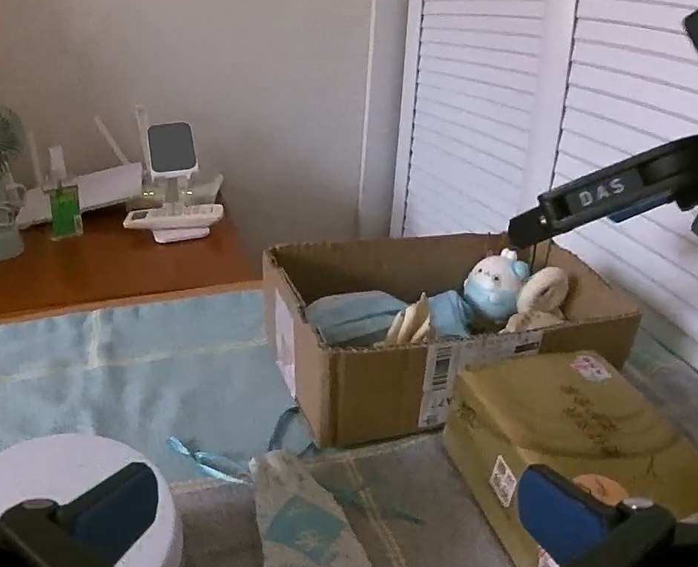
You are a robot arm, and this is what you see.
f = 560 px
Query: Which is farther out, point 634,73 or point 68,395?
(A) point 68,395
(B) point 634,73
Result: B
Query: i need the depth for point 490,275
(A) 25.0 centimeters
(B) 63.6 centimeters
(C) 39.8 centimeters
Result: C
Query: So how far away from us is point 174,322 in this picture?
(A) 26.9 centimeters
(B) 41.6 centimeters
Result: B
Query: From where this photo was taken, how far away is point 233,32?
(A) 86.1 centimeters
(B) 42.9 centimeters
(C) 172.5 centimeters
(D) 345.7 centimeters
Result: A
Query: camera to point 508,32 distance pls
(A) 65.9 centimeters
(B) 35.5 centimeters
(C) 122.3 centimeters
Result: A
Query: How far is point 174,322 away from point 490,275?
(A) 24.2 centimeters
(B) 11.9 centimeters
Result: A
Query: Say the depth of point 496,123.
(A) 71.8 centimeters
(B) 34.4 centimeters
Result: A
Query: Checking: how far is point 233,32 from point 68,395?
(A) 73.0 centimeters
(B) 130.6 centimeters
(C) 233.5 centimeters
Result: A
